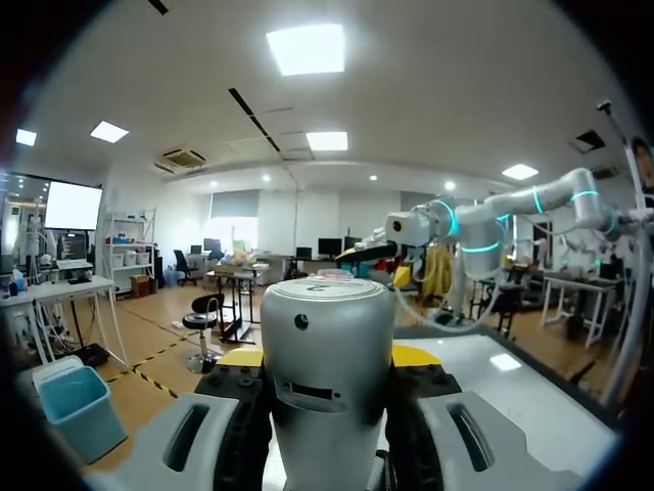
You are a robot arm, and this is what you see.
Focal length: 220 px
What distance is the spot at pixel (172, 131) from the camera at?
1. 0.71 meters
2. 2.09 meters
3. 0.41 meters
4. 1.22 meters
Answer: 2.
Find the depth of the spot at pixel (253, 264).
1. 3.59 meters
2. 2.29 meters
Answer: 2.
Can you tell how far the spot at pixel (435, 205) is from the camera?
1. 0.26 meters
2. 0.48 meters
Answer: 2.
